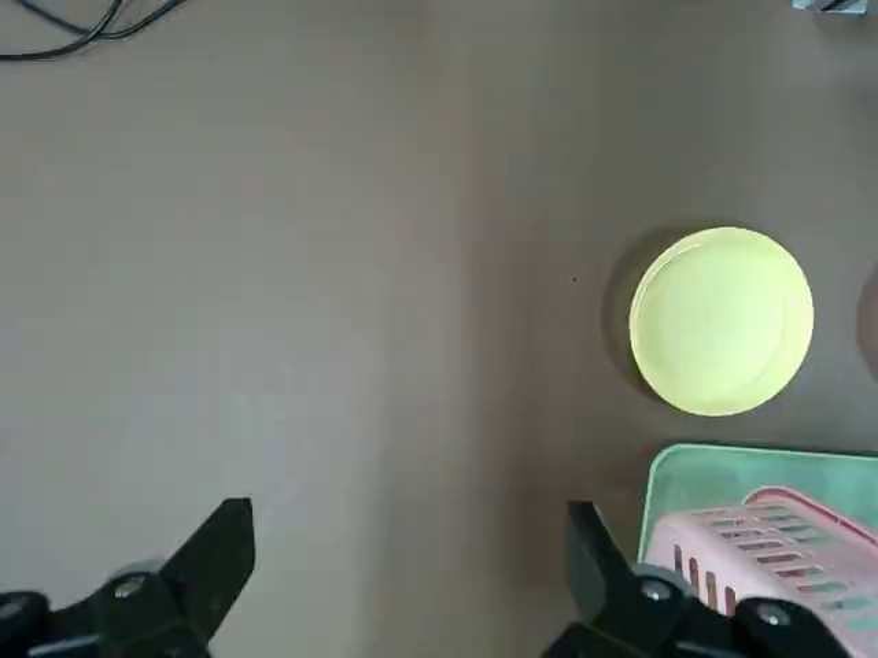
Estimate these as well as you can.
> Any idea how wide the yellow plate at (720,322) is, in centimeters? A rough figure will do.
about 18 centimeters
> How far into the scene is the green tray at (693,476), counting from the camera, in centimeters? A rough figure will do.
about 55 centimeters
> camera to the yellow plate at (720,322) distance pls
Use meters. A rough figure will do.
about 0.53 meters
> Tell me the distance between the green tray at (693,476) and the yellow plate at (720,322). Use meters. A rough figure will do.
about 0.16 meters
